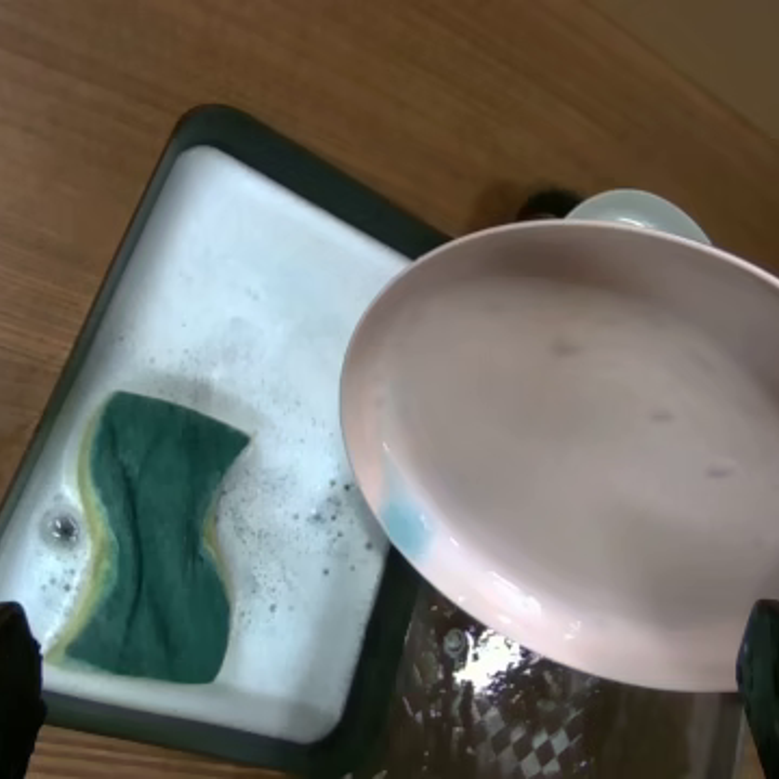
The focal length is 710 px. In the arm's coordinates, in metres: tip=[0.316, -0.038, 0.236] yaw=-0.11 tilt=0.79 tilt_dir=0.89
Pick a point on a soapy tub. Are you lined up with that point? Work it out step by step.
Soapy tub: pixel (239, 258)
Going straight down, the gripper lands at: (127, 557)
Error right in the picture ~ 0.045 m
Error up in the picture ~ 0.145 m
Picture right, in the arm's axes = (cos(yaw), sin(yaw)) = (cos(-0.11), sin(-0.11)) = (0.994, -0.110)
Picture up, in the arm's axes = (-sin(yaw), cos(yaw)) = (0.110, 0.994)
Move = error right * picture right + error up * picture up = 0.045 * (0.994, -0.110) + 0.145 * (0.110, 0.994) = (0.061, 0.139) m
Goal = tip + move = (0.316, -0.038) + (0.061, 0.139) = (0.377, 0.101) m
Distance to move = sqrt(0.061**2 + 0.139**2) = 0.152 m
Lined up (within 0.02 m)? 0.152 >= 0.02, so no
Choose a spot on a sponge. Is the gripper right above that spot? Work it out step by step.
Sponge: pixel (159, 531)
Going straight down, the gripper lands at: (127, 557)
Error right in the picture ~ 0.012 m
Error up in the picture ~ 0.011 m
Picture right, in the arm's axes = (cos(yaw), sin(yaw)) = (cos(-0.11), sin(-0.11)) = (0.994, -0.110)
Picture up, in the arm's axes = (-sin(yaw), cos(yaw)) = (0.110, 0.994)
Move = error right * picture right + error up * picture up = 0.012 * (0.994, -0.110) + 0.011 * (0.110, 0.994) = (0.013, 0.010) m
Goal = tip + move = (0.316, -0.038) + (0.013, 0.010) = (0.329, -0.028) m
Distance to move = sqrt(0.013**2 + 0.010**2) = 0.016 m
Lined up (within 0.02 m)? 0.016 < 0.02, so yes
